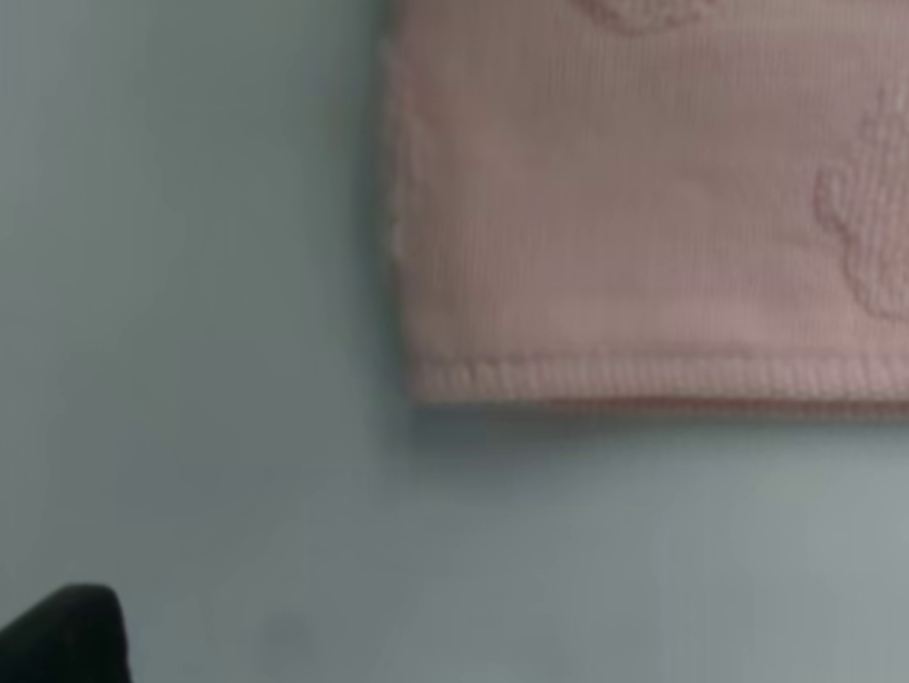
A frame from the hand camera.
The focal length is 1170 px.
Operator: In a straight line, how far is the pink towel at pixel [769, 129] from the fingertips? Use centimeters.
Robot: 8.4
